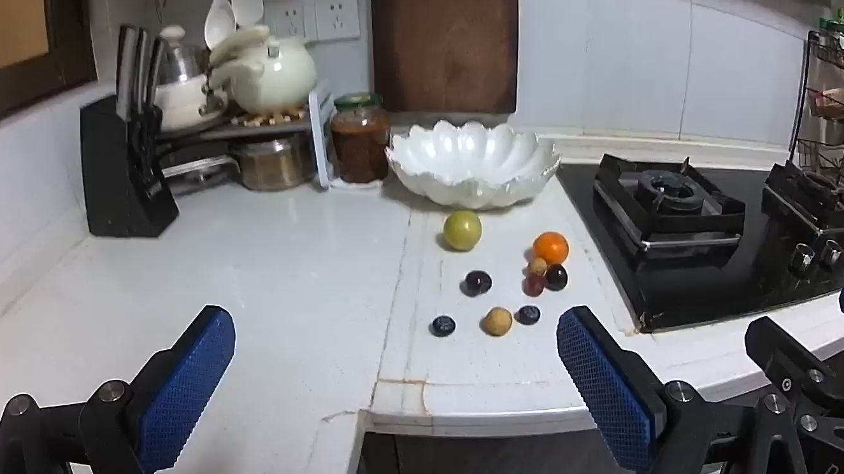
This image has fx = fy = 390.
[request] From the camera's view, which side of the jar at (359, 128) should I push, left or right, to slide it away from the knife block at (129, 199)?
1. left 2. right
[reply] 1.
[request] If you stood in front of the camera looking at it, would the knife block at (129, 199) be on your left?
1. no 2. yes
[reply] 1.
